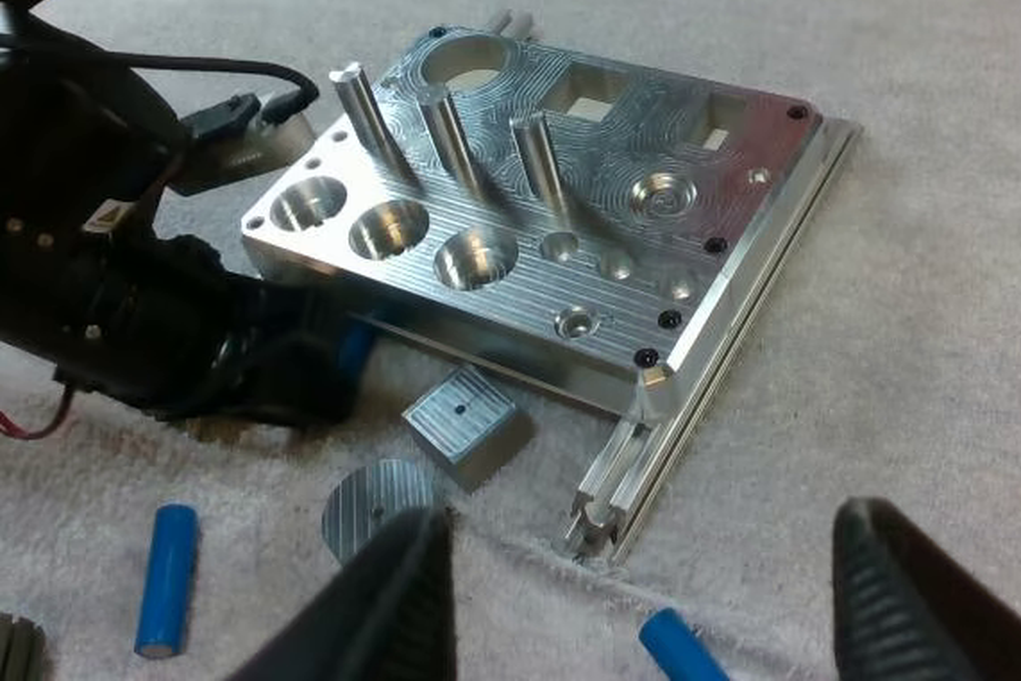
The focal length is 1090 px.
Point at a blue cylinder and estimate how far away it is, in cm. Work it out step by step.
Location: (165, 605)
Opposite edges: (148, 578), (190, 584)
Size in pixels = √((190 − 148)² + (584 − 578)²) = 42 px
Real size ≈ 1.8 cm
Depth = focal length × real size ÷ size in pixels = 1090 × 1.8 ÷ 42 = 46.7 cm
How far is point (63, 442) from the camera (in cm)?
55.0
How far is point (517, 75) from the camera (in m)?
0.597
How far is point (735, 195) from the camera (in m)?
0.508
